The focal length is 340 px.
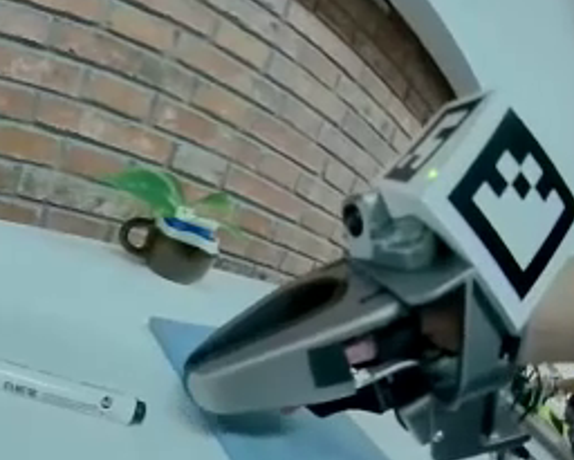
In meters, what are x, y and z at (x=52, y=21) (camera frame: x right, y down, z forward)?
(-0.303, -0.341, 0.416)

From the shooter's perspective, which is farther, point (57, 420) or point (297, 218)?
point (297, 218)

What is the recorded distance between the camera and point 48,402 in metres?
0.128

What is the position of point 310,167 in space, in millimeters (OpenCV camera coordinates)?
(55, -141, 837)

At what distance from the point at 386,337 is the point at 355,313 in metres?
0.018

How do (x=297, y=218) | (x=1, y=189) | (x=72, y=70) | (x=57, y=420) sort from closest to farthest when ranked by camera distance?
(x=57, y=420)
(x=1, y=189)
(x=72, y=70)
(x=297, y=218)

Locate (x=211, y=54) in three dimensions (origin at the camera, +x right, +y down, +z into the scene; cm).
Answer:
(-11.0, -31.5, 60.6)

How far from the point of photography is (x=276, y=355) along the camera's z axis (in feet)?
0.459

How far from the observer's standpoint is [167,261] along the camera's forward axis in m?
0.416

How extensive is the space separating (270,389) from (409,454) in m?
0.258

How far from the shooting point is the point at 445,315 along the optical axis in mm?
146

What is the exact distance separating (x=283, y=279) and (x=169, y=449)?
750mm

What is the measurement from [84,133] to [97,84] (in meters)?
0.082

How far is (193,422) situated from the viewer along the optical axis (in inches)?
7.28

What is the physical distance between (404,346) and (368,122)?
0.846 m

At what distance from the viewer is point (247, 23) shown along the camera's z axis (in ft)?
2.086

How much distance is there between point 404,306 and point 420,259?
0.024 metres

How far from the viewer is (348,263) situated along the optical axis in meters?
0.196

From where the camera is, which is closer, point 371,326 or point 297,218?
point 371,326

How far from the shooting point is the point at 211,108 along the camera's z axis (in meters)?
0.634

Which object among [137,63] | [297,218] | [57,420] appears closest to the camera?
[57,420]

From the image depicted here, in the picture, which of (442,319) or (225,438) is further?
(225,438)

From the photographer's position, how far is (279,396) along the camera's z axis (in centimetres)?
14.3
